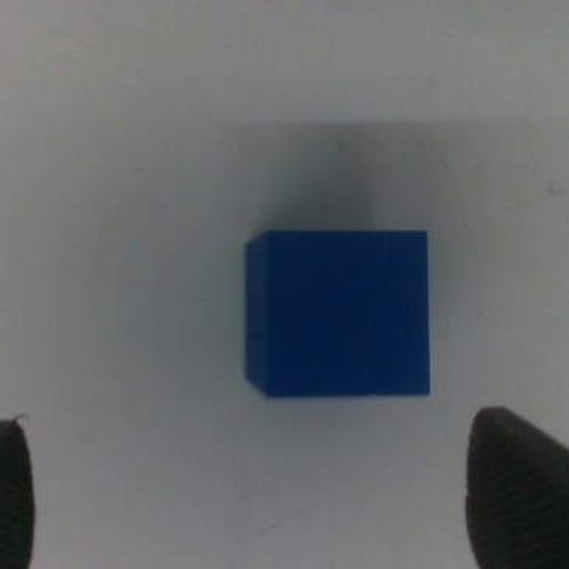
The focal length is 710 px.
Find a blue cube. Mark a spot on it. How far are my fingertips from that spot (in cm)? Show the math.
Where the fingertips would meet: at (247, 471), depth: about 11.9 cm
Blue cube: at (335, 282), depth: about 21.5 cm
Ahead = object depth - fingertip depth = 21.5 - 11.9 = 9.6 cm
Right of the fingertips: about 3.0 cm
Down from the fingertips: about -3.2 cm
Straight-line distance = sqrt(ahead^2 + right^2 + down^2) = sqrt(9.6^2 + 3.0^2 + (-3.2)^2) = 10.6 cm
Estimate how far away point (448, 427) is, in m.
0.27
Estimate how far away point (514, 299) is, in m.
0.27
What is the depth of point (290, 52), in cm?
26.6
